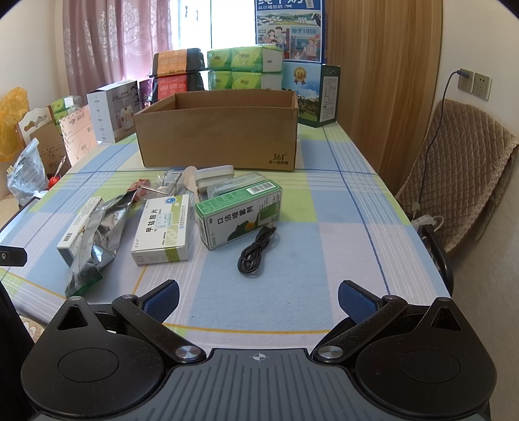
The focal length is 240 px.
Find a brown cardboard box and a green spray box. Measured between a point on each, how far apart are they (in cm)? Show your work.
Brown cardboard box: pixel (247, 127), depth ≈ 42.2 cm
Green spray box: pixel (224, 218), depth ≈ 29.1 cm
Offset across the image ≈ 17.2 cm
Depth offset = 42.2 - 29.1 = 13.1 cm
Distance = sqrt(offset across the image^2 + depth offset^2) = sqrt(17.2^2 + 13.1^2) = 21.6 cm
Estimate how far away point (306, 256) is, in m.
0.301
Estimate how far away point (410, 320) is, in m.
0.073
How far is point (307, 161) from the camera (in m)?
0.517
